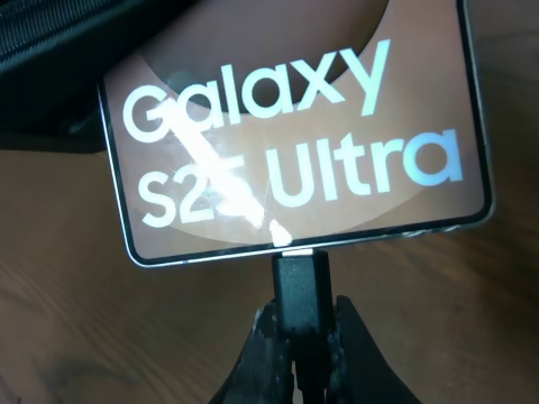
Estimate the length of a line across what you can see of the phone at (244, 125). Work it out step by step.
True size: about 7.5 cm
Opposite edges: (107, 142), (478, 97)
Apparent size = sqrt((478 - 107)^2 + (142 - 97)^2) = 374 px
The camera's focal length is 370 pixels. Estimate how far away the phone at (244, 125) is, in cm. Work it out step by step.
Depth = focal length * true size / apparent size = 370 * 7.5 / 374 = 7.4 cm
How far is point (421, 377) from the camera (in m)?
0.252
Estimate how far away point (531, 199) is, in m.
0.290
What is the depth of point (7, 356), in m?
0.369
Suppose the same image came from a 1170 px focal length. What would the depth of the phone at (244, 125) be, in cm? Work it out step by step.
Depth = focal length * true size / apparent size = 1170 * 7.5 / 374 = 23.5 cm
